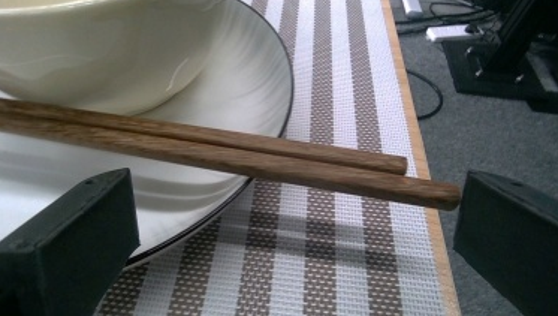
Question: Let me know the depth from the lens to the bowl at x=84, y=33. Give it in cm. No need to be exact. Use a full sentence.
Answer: In camera coordinates, the bowl at x=84, y=33 has a depth of 9 centimeters.

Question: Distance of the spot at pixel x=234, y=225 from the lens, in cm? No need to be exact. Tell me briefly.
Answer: The spot at pixel x=234, y=225 sits 13 centimeters from the camera.

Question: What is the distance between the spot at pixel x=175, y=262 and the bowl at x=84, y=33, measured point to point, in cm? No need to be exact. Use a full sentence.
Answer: The Euclidean distance from the spot at pixel x=175, y=262 to the bowl at x=84, y=33 measures 8 centimeters.

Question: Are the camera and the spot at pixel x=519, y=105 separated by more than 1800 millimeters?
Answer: no

